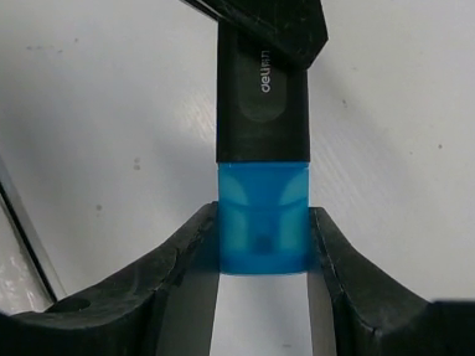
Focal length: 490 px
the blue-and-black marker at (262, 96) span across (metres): 0.026
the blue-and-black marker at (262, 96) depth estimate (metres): 0.137
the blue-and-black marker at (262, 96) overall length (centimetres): 6.3
